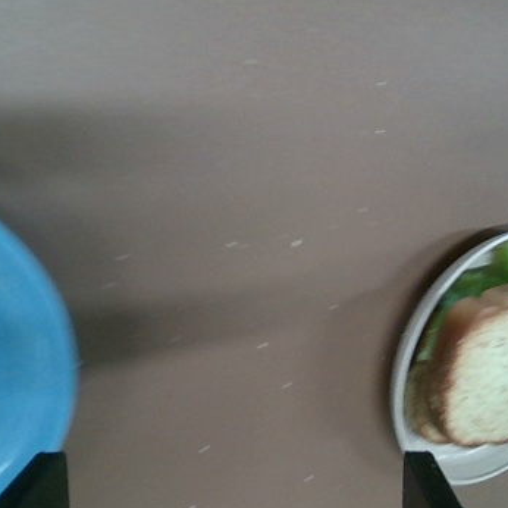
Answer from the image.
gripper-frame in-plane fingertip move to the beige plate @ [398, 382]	Right by 9 centimeters; down by 4 centimeters.
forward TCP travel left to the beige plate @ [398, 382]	21 centimeters.
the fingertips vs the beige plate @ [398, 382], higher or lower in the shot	Lower.
